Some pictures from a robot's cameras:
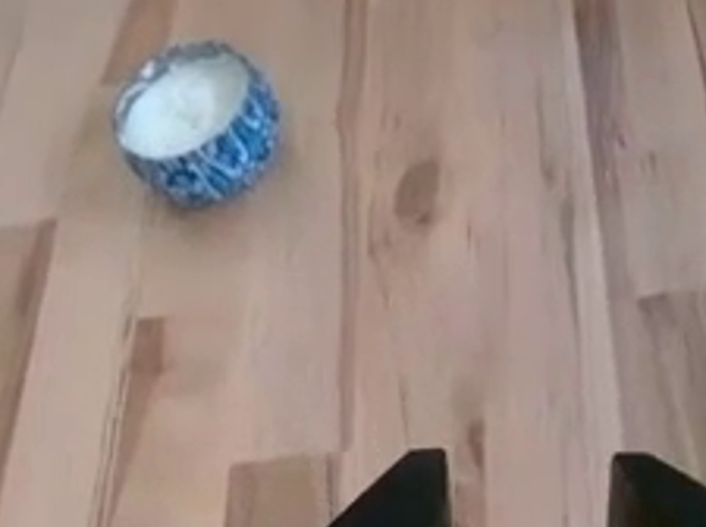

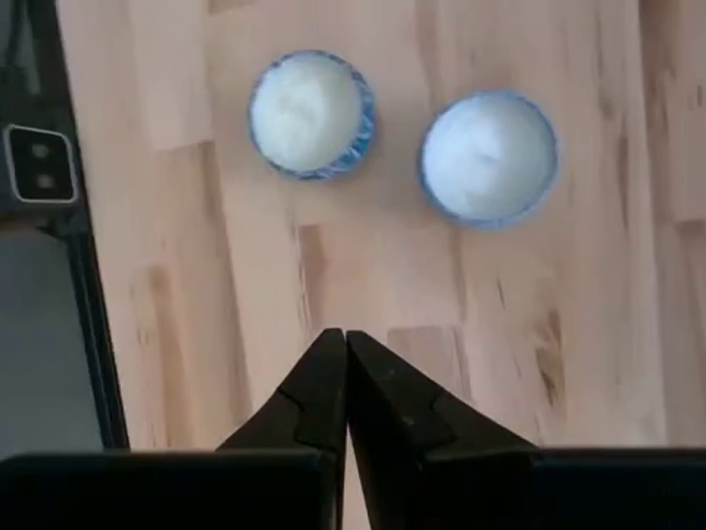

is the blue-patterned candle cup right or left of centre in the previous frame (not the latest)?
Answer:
left
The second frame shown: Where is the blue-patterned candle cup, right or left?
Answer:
right
